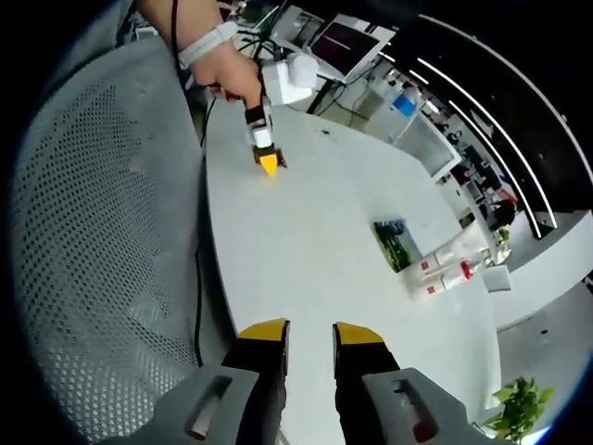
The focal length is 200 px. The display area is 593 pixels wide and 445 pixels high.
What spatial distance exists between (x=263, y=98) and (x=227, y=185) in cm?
13.7

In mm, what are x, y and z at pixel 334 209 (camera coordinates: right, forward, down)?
(47, 357, -43)

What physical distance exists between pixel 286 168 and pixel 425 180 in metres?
0.825

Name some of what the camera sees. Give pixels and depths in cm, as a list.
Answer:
- bottles (451, 279): 28.0 cm
- mat (394, 243): 39.3 cm

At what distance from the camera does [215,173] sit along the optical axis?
269 millimetres

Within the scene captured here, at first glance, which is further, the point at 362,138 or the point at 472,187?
the point at 472,187

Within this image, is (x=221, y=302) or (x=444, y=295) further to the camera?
(x=444, y=295)

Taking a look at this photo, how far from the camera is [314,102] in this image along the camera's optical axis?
0.818 m

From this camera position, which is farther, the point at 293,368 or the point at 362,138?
the point at 362,138

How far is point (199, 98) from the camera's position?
1.233m

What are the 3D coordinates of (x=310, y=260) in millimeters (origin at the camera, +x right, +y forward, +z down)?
(4, 277, 39)

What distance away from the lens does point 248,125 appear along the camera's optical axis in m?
0.246

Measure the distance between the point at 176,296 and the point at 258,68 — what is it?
27.2 cm

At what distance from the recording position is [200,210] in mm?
245

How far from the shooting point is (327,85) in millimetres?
729

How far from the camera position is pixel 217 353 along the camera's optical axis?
0.163m

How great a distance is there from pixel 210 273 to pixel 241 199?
11.4 cm

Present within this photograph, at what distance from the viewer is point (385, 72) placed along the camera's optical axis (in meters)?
3.563
